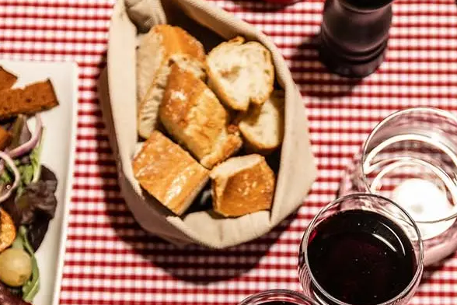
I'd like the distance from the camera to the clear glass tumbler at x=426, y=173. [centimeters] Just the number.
77.3
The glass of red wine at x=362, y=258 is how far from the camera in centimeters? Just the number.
71.0
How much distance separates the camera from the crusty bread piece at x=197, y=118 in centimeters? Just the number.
71.7
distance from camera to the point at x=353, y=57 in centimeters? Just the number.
78.0
